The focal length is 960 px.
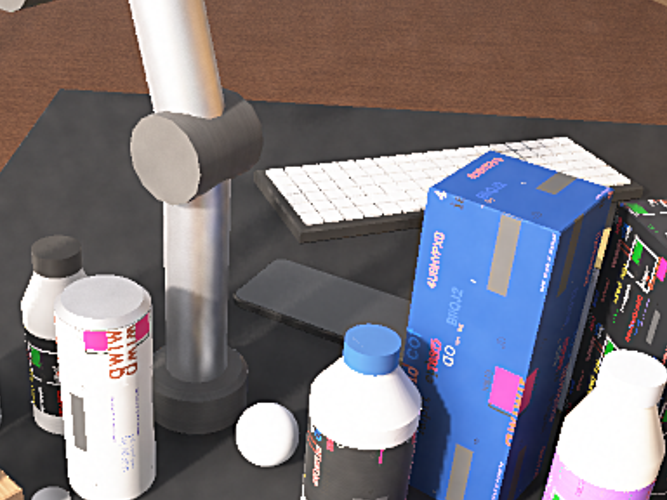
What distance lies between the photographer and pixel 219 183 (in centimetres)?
55.1

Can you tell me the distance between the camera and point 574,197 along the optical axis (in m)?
0.51

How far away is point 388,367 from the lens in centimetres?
51.1

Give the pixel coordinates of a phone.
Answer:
(322, 302)

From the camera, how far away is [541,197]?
50.9 cm

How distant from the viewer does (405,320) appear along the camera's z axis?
748mm

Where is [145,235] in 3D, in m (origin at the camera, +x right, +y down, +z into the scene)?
(-0.168, -0.013, 0.849)

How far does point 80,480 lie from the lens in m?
0.55

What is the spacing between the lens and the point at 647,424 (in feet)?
1.58

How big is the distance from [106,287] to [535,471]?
0.29 m

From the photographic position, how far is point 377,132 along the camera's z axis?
1090 mm

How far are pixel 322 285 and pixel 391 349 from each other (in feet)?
0.91

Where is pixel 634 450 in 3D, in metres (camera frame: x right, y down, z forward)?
(0.146, 0.098, 0.482)
